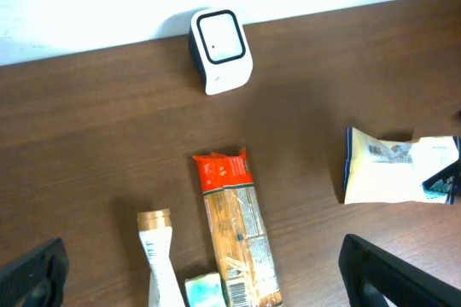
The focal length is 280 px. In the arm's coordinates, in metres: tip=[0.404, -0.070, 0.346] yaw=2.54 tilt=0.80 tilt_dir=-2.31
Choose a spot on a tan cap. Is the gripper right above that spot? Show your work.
Tan cap: pixel (152, 220)
Spot straight below the gripper: (172, 249)
Error right in the image ~ -0.031 m
Error up in the image ~ 0.038 m
Image right, in the arm's axes = (cos(yaw), sin(yaw)) = (cos(2.54), sin(2.54)) = (-0.824, 0.566)
Image up, in the arm's axes = (-sin(yaw), cos(yaw)) = (-0.566, -0.824)
Move = error right * image right + error up * image up = -0.031 * (-0.824, 0.566) + 0.038 * (-0.566, -0.824) = (0.004, -0.049) m
New position = tip + move = (0.404, -0.070) + (0.004, -0.049) = (0.408, -0.119) m
Length of the move = sqrt(0.004**2 + (-0.049)**2) = 0.049 m
Lined up (within 0.02 m)? 0.049 >= 0.02, so no
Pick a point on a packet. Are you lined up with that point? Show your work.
Packet: pixel (236, 223)
Spot straight below the gripper: (172, 249)
Error right in the image ~ 0.092 m
Error up in the image ~ 0.039 m
Image right, in the arm's axes = (cos(yaw), sin(yaw)) = (cos(2.54), sin(2.54)) = (-0.824, 0.566)
Image up, in the arm's axes = (-sin(yaw), cos(yaw)) = (-0.566, -0.824)
Move = error right * image right + error up * image up = 0.092 * (-0.824, 0.566) + 0.039 * (-0.566, -0.824) = (-0.098, 0.020) m
New position = tip + move = (0.404, -0.070) + (-0.098, 0.020) = (0.306, -0.050) m
Length of the move = sqrt((-0.098)**2 + 0.020**2) = 0.100 m
Lined up (within 0.02 m)? 0.100 >= 0.02, so no
